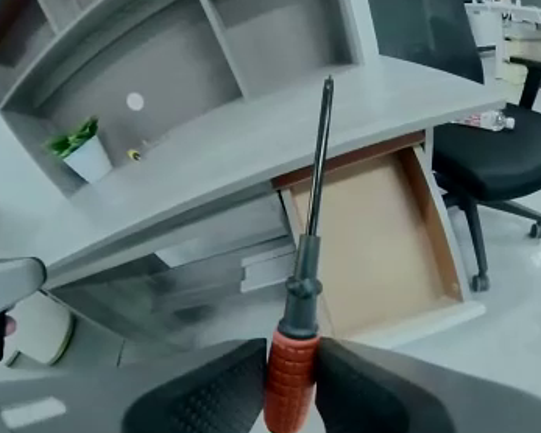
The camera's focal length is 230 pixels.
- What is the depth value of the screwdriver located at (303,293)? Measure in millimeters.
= 97
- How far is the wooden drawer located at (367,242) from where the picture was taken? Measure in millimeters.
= 327
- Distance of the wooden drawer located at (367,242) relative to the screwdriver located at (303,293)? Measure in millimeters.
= 263
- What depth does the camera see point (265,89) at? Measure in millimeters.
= 531
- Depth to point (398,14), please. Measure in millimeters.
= 599
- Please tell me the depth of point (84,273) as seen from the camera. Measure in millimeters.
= 403
